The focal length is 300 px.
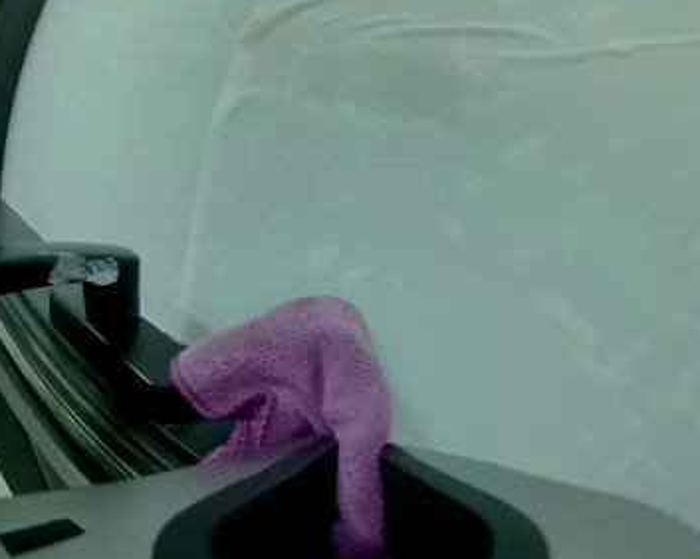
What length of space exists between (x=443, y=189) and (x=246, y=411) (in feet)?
0.390

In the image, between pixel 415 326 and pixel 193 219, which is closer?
pixel 415 326

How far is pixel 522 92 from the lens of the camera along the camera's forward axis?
98mm

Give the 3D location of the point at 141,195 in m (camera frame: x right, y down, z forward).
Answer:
(-0.132, -0.054, 0.168)

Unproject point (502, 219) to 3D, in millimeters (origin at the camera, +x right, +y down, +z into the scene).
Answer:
(60, -24, 109)

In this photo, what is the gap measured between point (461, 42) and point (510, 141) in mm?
48

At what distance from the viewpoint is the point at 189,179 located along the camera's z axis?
154 mm

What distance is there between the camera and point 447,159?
0.368ft

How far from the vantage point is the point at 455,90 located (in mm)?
107

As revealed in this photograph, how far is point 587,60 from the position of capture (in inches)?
3.40

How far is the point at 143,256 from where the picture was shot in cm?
17.5

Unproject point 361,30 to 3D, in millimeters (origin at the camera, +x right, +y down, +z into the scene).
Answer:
(4, -112, 114)

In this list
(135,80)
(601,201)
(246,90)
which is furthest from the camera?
(135,80)

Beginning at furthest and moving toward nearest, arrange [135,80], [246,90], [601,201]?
1. [135,80]
2. [246,90]
3. [601,201]

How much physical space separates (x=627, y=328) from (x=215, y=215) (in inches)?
8.00

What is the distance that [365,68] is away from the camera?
0.116 meters

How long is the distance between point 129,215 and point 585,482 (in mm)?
308

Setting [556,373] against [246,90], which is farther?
[246,90]

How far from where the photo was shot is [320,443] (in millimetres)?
102

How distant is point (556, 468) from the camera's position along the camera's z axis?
11.0 cm

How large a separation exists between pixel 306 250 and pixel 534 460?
0.148m

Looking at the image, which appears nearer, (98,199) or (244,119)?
(244,119)

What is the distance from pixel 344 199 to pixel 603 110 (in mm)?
116
